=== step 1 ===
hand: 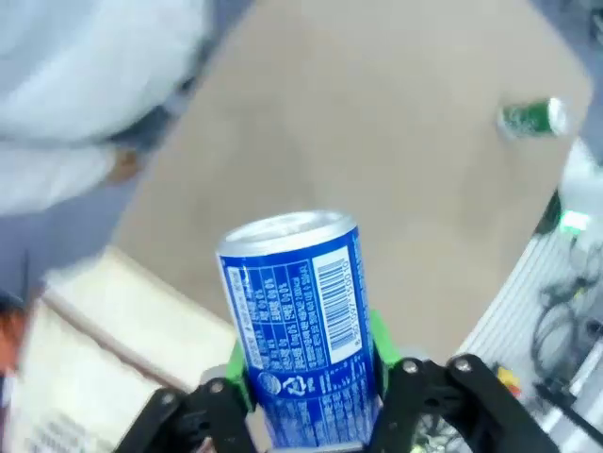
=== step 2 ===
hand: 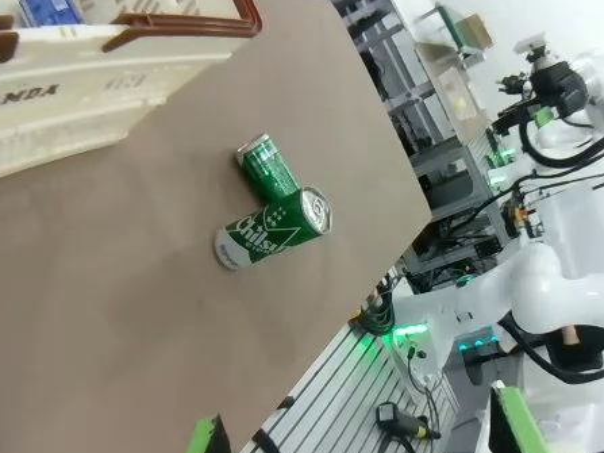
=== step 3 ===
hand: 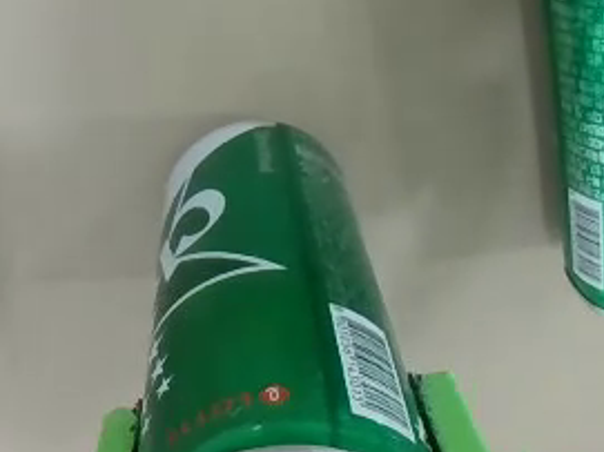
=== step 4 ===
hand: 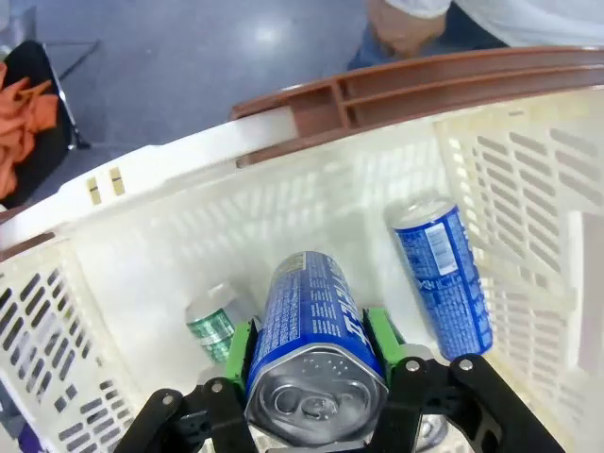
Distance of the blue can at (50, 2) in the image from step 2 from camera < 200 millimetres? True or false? false
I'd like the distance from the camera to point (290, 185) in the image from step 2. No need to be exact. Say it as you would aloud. six hundred sixty-two millimetres
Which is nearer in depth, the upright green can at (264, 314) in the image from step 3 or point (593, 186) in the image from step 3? the upright green can at (264, 314) in the image from step 3
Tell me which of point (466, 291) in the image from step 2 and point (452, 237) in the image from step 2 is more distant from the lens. point (452, 237) in the image from step 2
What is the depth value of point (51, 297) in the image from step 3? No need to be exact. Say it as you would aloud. two hundred thirty-four millimetres
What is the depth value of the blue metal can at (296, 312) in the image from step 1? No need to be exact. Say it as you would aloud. one hundred three millimetres
